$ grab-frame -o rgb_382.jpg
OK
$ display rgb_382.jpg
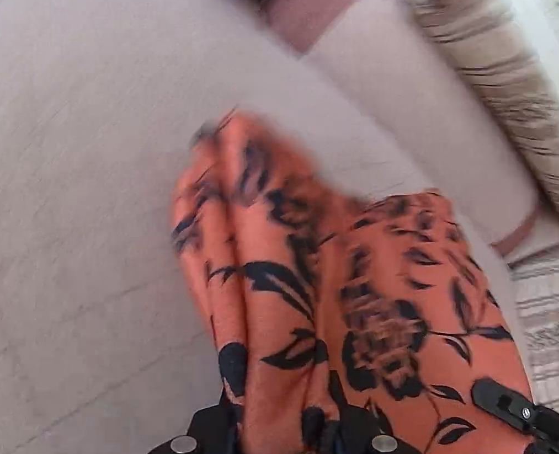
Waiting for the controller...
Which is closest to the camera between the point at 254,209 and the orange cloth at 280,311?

the orange cloth at 280,311

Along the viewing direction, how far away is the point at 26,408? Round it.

4 inches

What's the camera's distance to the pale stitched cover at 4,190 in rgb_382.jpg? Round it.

5 inches

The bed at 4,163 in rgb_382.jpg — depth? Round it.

5 inches

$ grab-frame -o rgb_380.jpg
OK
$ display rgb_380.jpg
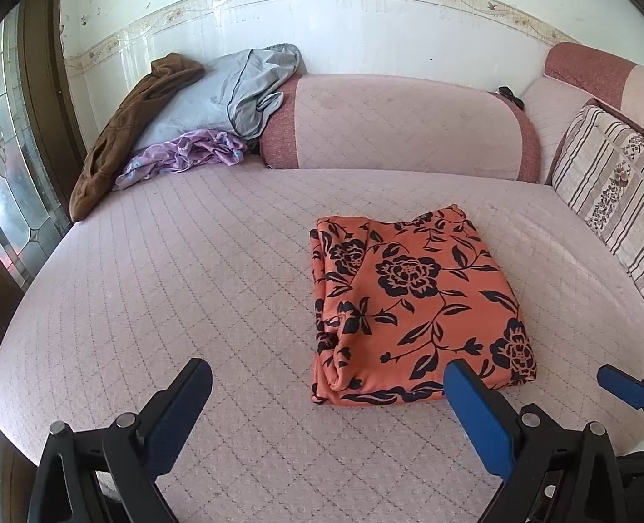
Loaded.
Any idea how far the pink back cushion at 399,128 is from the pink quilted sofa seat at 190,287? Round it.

23 inches

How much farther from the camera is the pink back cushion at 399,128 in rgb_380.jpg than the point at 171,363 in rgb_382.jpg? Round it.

19 inches

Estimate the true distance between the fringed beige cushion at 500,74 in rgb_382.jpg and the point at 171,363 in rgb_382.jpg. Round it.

26 inches

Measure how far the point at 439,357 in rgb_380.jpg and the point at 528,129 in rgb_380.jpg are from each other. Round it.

34 inches

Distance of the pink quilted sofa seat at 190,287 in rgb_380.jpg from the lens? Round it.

14 inches

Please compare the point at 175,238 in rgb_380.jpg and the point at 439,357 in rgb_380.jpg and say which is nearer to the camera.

the point at 439,357 in rgb_380.jpg

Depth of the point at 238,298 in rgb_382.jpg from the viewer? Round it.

4 inches

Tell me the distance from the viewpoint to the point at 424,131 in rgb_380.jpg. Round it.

25 inches

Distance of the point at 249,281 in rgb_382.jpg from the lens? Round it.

4 inches

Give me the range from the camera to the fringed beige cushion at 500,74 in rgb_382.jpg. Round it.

19 inches

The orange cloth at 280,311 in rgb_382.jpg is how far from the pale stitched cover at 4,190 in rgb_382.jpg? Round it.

6 inches

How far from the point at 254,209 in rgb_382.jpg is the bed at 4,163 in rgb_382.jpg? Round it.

5 inches

